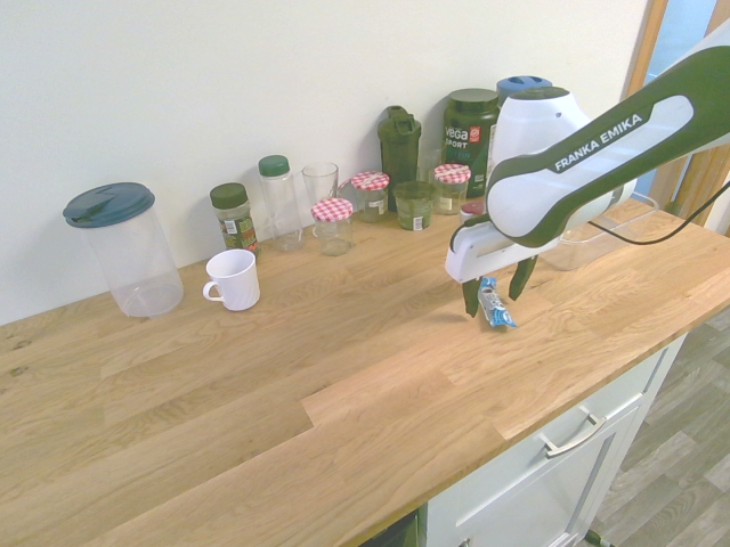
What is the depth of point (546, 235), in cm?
45.7
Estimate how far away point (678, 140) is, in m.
0.339
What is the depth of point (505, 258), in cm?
66.0
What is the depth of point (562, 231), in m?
0.464
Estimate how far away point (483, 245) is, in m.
0.619
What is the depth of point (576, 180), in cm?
40.8
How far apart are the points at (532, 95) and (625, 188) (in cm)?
14.8
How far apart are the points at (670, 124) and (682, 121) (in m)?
0.008
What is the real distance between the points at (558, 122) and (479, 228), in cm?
16.7
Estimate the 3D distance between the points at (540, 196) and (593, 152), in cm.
6.4
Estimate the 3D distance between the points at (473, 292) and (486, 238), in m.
0.104
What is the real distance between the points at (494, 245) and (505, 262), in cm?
4.7
